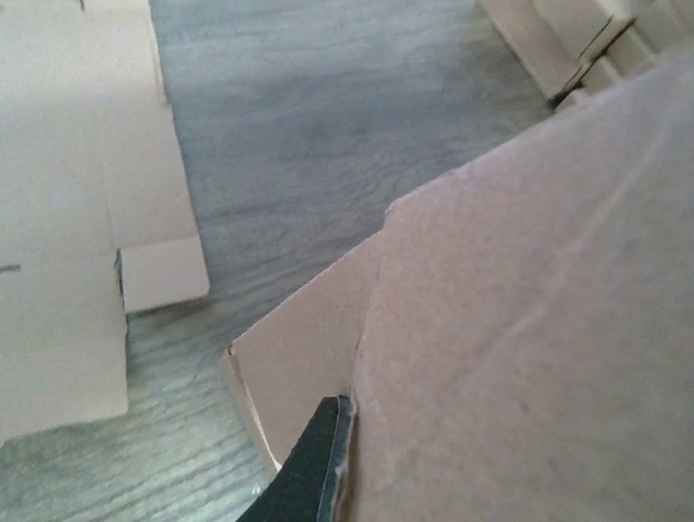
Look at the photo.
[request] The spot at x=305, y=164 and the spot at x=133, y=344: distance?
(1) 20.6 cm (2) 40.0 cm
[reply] (1)
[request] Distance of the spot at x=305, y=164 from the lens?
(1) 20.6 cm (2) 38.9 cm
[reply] (2)
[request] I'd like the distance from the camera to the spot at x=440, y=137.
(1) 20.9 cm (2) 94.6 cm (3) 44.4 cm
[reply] (3)
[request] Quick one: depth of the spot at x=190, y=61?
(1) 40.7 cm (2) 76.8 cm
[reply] (1)
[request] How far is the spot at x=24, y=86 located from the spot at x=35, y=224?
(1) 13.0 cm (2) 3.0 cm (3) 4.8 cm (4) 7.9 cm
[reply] (1)
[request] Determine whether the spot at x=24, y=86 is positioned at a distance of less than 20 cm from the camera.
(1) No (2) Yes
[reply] (1)
